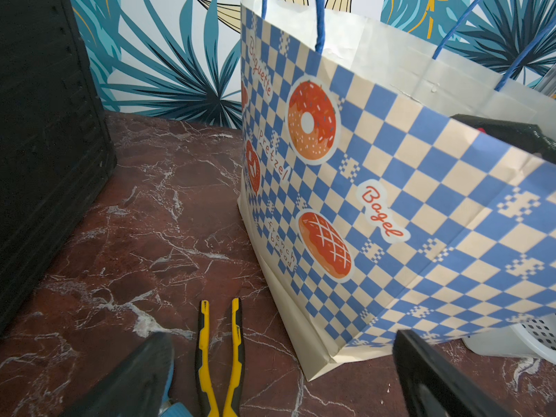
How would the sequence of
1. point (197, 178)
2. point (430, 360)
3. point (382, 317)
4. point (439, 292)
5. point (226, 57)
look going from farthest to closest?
point (226, 57) > point (197, 178) > point (382, 317) > point (439, 292) > point (430, 360)

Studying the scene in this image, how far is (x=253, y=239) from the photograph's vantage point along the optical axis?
0.34 metres

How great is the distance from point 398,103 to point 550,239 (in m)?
0.08

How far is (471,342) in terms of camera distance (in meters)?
0.31

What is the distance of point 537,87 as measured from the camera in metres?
0.65

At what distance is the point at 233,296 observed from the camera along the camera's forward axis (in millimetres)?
310

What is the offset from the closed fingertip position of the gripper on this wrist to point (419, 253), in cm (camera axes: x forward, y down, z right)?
(1.9, -2.9, 6.9)

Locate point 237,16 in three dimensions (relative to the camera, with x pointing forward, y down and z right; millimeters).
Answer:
(480, -370, -83)

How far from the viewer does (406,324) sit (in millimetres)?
157

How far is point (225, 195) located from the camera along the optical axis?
1.422ft

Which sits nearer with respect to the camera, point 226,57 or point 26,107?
point 26,107

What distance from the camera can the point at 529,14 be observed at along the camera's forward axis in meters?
0.54

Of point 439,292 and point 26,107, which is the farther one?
point 26,107

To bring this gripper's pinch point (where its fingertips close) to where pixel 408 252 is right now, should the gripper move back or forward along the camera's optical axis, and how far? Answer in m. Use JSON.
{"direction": "forward", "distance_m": 0.023}

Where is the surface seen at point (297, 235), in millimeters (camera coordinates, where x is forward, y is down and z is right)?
(196, 21, 16)

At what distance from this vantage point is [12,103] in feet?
0.69

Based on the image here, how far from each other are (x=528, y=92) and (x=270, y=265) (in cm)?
27.1

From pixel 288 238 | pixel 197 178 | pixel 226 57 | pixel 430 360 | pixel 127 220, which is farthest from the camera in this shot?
pixel 226 57

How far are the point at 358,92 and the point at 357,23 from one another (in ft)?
0.82

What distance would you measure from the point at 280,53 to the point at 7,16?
0.24 metres

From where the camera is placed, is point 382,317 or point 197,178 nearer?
point 382,317

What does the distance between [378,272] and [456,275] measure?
3.7 cm

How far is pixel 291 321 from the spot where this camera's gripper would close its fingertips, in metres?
0.18

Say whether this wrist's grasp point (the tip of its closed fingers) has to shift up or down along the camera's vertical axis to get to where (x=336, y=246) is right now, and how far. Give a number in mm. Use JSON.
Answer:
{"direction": "up", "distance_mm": 25}

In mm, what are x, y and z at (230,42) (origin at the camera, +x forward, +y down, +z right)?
(508, -339, -102)

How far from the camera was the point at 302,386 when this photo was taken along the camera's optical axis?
258 millimetres

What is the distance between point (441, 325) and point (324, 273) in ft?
0.27
